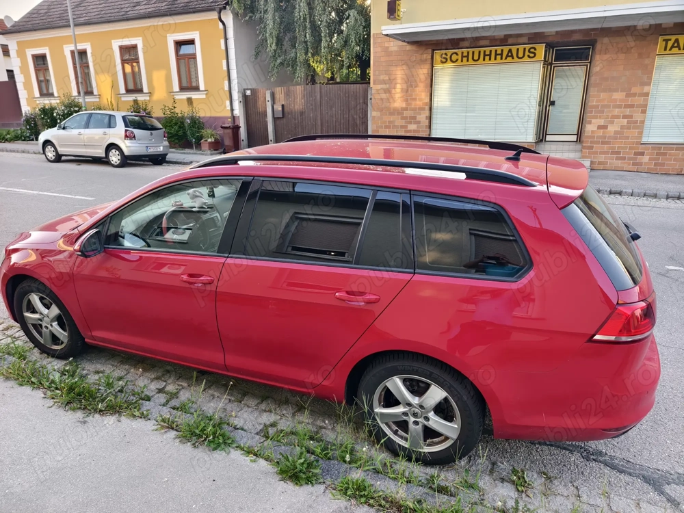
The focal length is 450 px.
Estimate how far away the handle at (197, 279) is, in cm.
243.3
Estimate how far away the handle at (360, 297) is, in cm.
207.3
